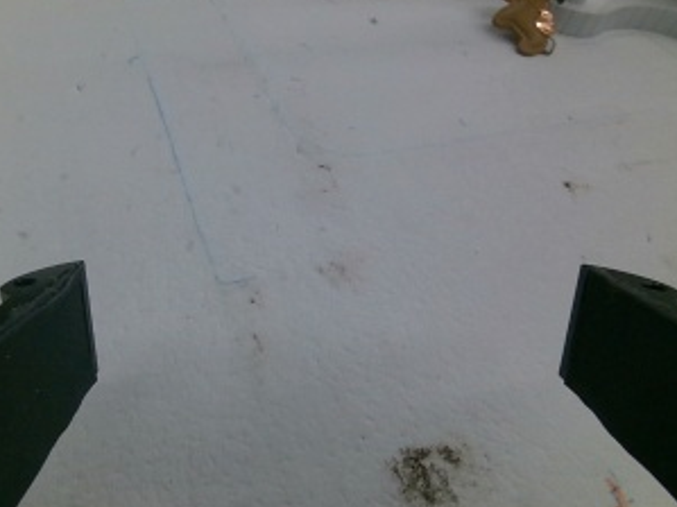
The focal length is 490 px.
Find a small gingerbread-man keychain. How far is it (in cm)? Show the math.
Location: (524, 16)
Opposite edges: (494, 20), (553, 20)
Apparent span = 553 − 494 = 59 px
Real span ≈ 3.7 cm
Distance from the camera = focal length × real span ÷ apparent span = 490 × 3.7 ÷ 59 = 30.7 cm
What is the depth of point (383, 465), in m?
0.141
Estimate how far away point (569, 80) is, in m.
0.286
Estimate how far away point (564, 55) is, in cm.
30.5
